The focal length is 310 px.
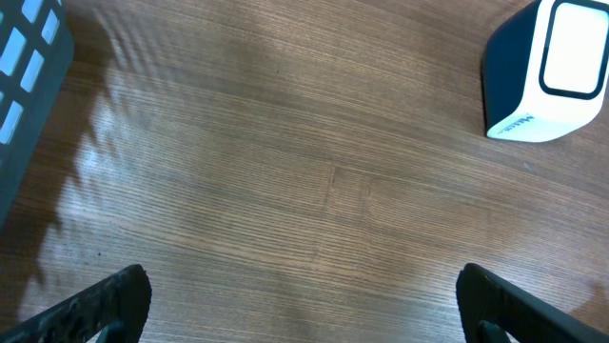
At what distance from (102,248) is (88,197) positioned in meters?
0.041

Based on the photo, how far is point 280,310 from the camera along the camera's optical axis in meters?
0.252

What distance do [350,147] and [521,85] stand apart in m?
0.164

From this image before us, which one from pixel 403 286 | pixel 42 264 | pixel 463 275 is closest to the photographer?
pixel 463 275

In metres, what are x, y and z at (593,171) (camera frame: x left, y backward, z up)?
(-0.332, -0.353, 0.001)

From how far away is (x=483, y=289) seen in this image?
3.23 inches

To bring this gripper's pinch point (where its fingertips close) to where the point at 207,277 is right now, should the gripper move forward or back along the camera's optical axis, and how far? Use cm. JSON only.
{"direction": "forward", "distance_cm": 15.0}

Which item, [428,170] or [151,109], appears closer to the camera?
[151,109]

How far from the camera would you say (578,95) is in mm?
280

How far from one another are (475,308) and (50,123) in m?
0.306

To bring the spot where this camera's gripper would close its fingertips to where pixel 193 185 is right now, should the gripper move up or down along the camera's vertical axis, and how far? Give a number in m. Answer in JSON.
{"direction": "up", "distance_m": 0.023}

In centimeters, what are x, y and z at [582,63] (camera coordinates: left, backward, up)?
(-25.0, -27.7, 9.9)

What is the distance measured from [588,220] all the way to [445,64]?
0.767 feet

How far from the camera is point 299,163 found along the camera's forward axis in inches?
11.02

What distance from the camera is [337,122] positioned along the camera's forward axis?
29.6 centimetres

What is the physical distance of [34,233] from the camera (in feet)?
0.742

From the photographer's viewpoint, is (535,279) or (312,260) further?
(535,279)

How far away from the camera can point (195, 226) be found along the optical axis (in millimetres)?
251

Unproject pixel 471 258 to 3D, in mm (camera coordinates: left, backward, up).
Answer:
(-161, -298, -83)

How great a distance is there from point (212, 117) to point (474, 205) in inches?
10.53

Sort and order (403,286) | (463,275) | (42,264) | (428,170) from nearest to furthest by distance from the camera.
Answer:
(463,275) < (42,264) < (403,286) < (428,170)

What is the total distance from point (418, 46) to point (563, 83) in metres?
0.137

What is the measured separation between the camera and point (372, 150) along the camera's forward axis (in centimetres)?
29.8

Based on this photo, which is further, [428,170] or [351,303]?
[428,170]

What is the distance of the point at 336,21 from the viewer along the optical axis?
0.318 metres

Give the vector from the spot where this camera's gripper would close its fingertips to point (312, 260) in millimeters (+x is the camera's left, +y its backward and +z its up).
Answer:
(-7, -170, -42)

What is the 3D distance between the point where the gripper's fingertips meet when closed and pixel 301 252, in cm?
17.3
